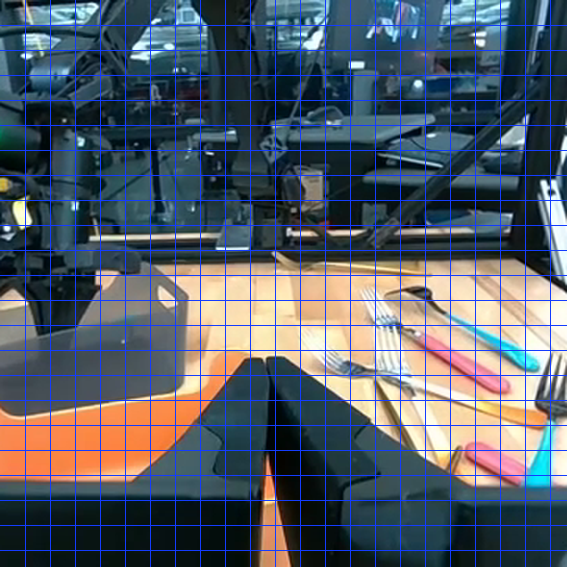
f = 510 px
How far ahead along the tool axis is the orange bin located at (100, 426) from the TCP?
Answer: 185 millimetres
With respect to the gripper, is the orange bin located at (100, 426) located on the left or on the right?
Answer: left
